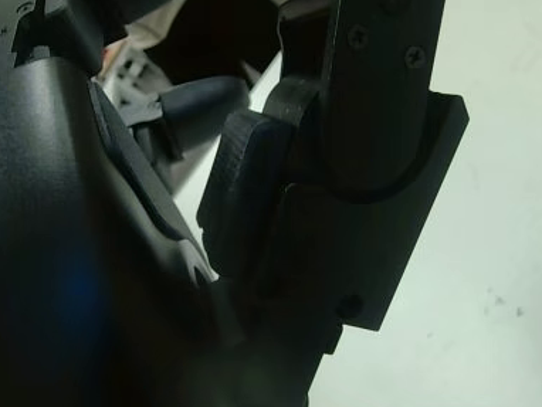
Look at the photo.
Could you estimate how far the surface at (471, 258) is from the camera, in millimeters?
That's 211 millimeters.
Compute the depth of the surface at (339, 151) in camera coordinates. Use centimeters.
7.3 centimeters from the camera.
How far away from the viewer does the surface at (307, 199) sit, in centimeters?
It's roughly 7.5 centimeters from the lens.
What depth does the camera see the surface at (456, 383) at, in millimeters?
Roughly 193 millimeters.
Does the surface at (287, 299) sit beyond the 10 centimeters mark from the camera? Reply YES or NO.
NO.
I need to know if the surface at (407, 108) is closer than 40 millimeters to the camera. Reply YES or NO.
NO.
